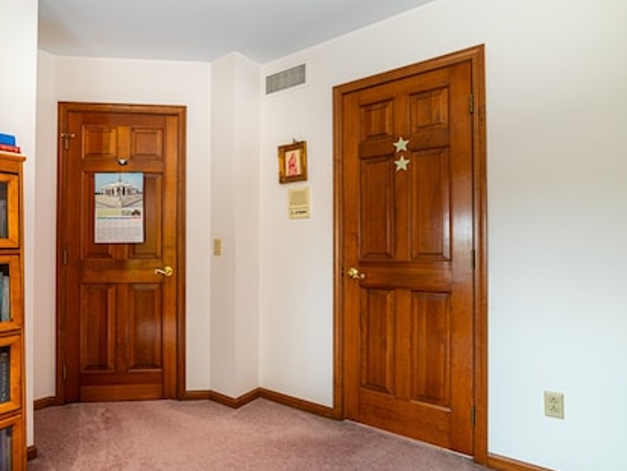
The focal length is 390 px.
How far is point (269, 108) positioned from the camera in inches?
117

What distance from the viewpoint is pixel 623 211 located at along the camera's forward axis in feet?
6.45

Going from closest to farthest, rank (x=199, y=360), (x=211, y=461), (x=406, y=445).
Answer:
(x=211, y=461), (x=406, y=445), (x=199, y=360)

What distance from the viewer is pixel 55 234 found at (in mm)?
2559

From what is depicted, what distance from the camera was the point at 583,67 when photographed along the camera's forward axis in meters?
2.05

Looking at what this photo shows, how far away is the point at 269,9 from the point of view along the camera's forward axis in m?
2.32

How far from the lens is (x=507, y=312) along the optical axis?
7.12 feet

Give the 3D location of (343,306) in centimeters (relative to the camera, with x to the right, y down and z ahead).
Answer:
(17, 47, 263)

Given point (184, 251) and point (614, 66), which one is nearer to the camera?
point (614, 66)

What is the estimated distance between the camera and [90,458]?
1.89 meters

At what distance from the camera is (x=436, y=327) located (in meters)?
2.34

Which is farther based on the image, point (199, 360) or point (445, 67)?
point (199, 360)

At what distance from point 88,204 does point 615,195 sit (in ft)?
9.97

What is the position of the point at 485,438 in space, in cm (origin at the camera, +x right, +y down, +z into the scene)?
(86, 106, 216)

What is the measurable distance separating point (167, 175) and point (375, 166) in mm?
1499

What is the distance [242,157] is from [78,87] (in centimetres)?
131

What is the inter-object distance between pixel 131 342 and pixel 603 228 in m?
2.85

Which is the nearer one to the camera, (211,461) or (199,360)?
(211,461)

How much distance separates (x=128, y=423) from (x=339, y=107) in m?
2.49

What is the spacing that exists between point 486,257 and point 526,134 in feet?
2.10

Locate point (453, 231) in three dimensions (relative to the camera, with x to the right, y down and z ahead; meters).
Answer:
(0.74, -0.02, 2.31)

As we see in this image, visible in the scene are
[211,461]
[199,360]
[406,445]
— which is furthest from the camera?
[199,360]

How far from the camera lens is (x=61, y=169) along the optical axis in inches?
101
